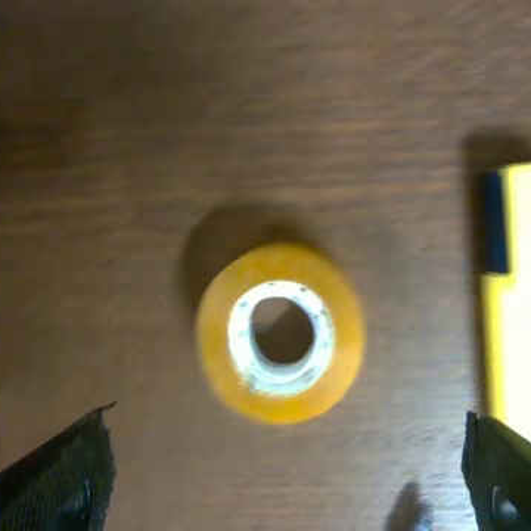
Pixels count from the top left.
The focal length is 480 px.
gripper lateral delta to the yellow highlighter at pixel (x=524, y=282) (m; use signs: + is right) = 0.072
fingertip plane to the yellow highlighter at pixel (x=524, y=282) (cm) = 6.1
